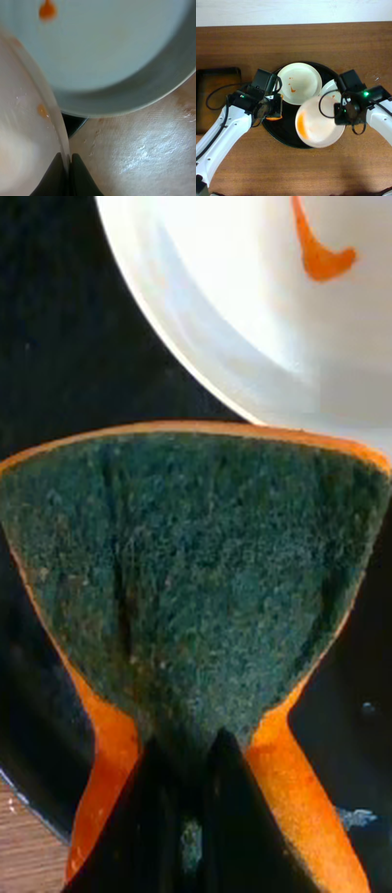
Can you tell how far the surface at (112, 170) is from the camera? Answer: 23 cm
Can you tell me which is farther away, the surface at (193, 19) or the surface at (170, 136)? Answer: the surface at (170, 136)
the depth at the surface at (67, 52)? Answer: 17 cm
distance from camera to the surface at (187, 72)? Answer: 15 cm
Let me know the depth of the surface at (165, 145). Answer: 23 cm
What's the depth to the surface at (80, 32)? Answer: 16 cm
